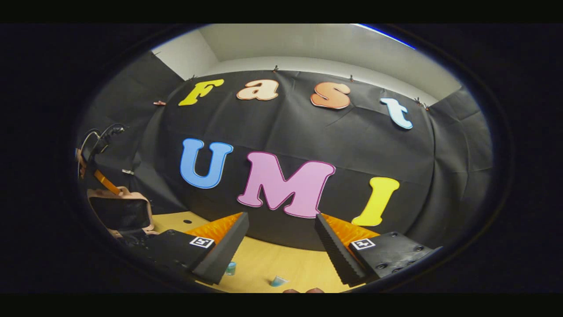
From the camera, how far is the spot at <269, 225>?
57.2 cm
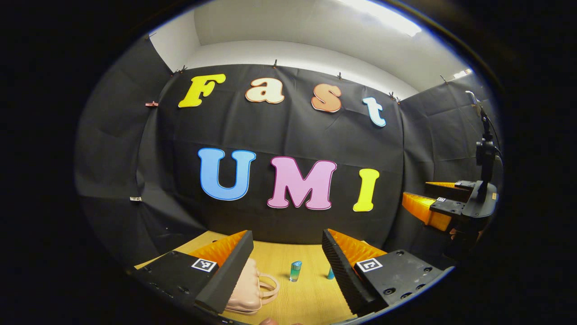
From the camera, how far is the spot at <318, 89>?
85.2 cm
